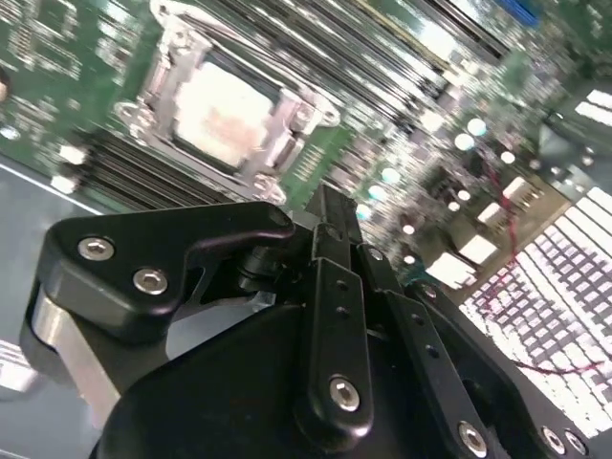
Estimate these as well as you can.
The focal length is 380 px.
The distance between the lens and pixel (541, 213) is 0.196 metres.
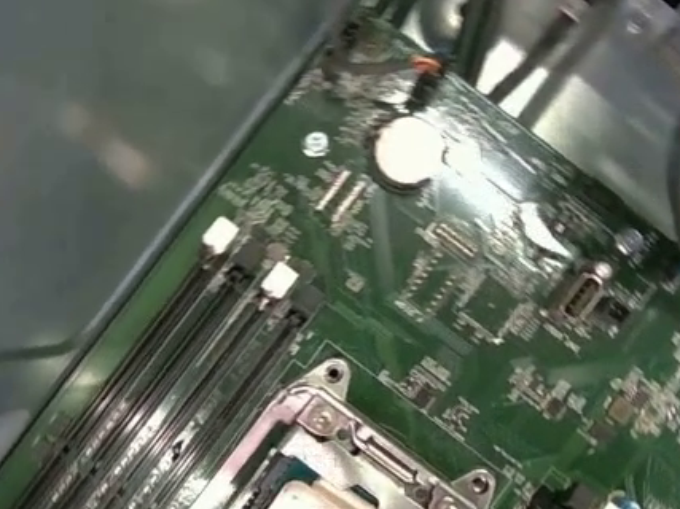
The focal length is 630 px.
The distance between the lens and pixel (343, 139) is 0.199 metres.
